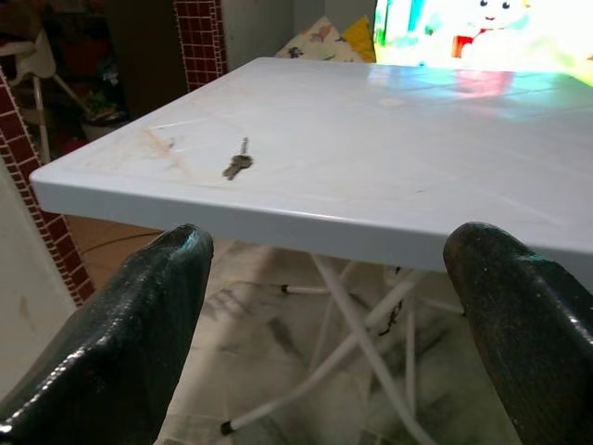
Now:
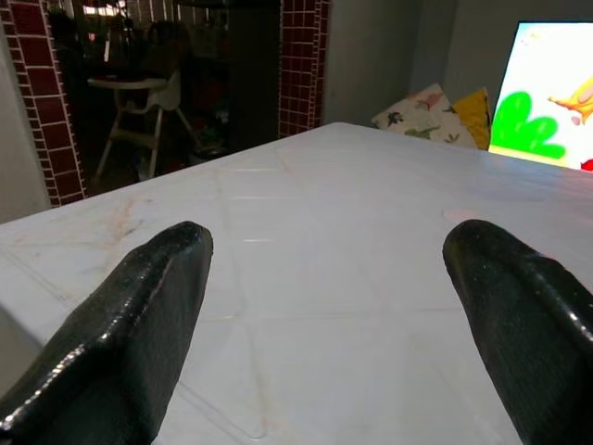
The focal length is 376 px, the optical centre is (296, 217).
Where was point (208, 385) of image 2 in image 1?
[312, 193]
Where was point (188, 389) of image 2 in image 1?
[303, 197]
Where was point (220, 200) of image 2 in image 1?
[219, 118]
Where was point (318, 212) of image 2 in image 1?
[299, 114]
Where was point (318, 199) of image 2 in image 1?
[292, 107]
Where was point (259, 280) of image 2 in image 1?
[295, 150]
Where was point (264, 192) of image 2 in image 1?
[248, 109]
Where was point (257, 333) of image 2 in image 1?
[318, 171]
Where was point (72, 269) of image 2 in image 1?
[156, 170]
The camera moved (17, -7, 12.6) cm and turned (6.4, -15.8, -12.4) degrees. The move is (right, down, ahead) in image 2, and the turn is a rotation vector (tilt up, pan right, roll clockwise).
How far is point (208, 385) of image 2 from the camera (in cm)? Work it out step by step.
Match in image 1: (312, 193)
Lens distortion: small
Corrected for the turn = (312, 193) rotated by (-6.4, 15.8, 12.4) degrees = (420, 251)
Parallax in x = 420 − 208 = 212 px
Pixels from centre = 420 − 296 = 124 px
Depth = (focal length × move right − pixels from centre × move ahead) / parallax = (376 × 17 − 124 × 12.6) / 212 = (6392 − 1562.4) / 212 = 4829.6 / 212 = 22.8 cm
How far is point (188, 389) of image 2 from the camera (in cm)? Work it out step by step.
Match in image 1: (303, 197)
Lens distortion: small
Corrected for the turn = (303, 197) rotated by (-6.4, 15.8, 12.4) degrees = (409, 253)
Parallax in x = 409 − 188 = 221 px
Pixels from centre = 409 − 296 = 113 px
Depth = (focal length × move right − pixels from centre × move ahead) / parallax = (376 × 17 − 113 × 12.6) / 221 = (6392 − 1423.8) / 221 = 4968.2 / 221 = 22.5 cm
